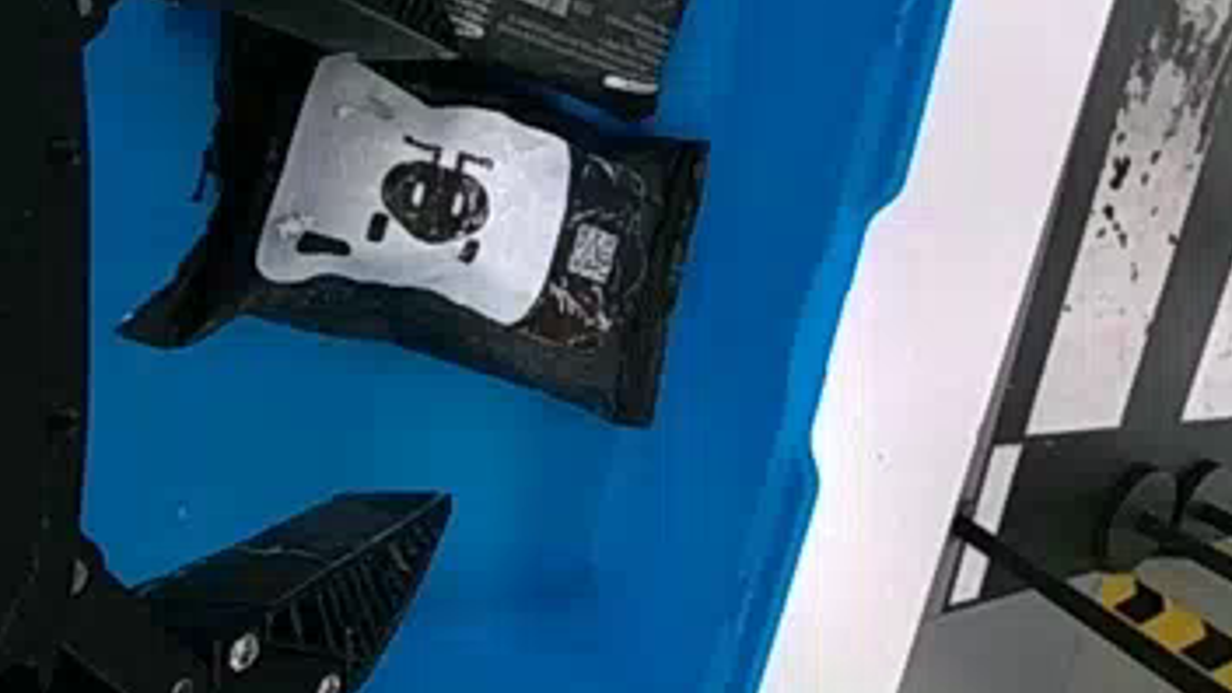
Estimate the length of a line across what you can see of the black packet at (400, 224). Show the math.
Actual size ~ 12.1 cm
Opposite edges: (219, 188), (676, 280)
Apparent size = sqrt((676 - 219)**2 + (280 - 188)**2) = 466 px
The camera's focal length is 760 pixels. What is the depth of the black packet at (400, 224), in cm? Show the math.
Depth = focal length * actual size / apparent size = 760 * 12.1 / 466 = 19.7 cm
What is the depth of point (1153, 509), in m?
2.140
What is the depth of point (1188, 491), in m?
2.264
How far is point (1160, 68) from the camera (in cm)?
165.2
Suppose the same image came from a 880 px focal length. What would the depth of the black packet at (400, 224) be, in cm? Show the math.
Depth = focal length * actual size / apparent size = 880 * 12.1 / 466 = 22.8 cm
